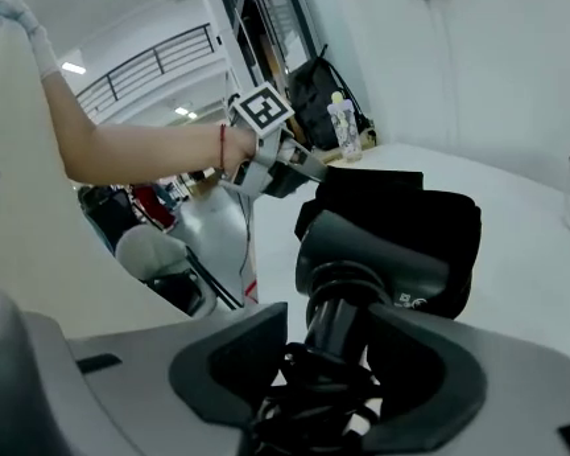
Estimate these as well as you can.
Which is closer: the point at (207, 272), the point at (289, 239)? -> The point at (289, 239).
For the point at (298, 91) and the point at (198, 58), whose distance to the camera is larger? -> The point at (198, 58).
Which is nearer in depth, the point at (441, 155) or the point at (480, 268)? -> The point at (480, 268).
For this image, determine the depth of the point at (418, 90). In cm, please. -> Around 45.7 cm.
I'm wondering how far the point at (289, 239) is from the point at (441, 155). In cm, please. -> Around 52.6 cm.
